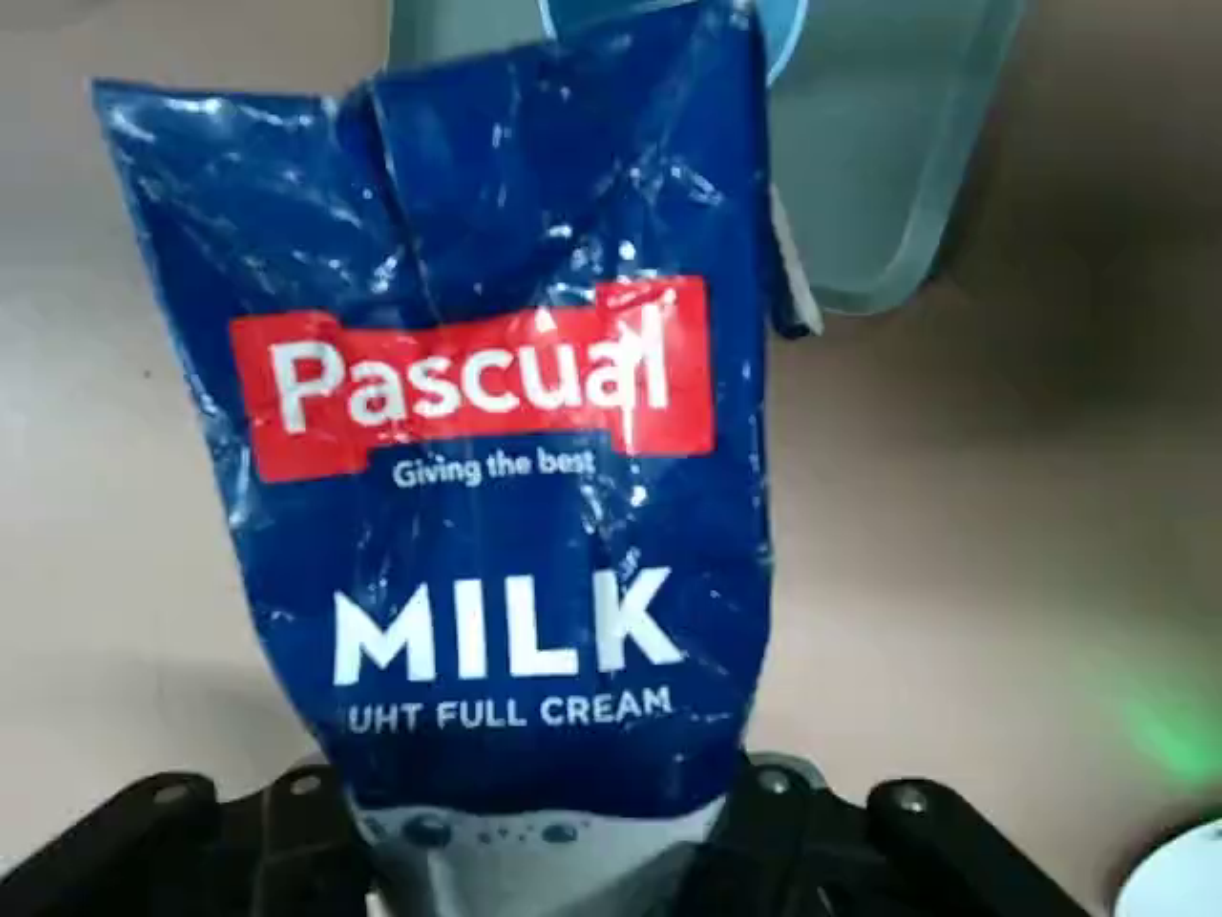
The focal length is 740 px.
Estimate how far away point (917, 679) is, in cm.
44.9
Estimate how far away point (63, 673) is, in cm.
40.5
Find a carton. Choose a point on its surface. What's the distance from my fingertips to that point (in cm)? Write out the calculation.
Where the fingertips would meet: pixel (575, 709), depth ≈ 15.6 cm
Carton: pixel (506, 438), depth ≈ 7.4 cm
Forward = object depth - fingertip depth = 7.4 - 15.6 = -8.2 cm
Right of the fingertips ≈ -0.2 cm
Down from the fingertips ≈ -5.4 cm
Total distance = √(forward² + right² + down²) = √((-8.2)² + (-0.2)² + (-5.4)²) = 9.8 cm
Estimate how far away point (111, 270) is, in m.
0.332
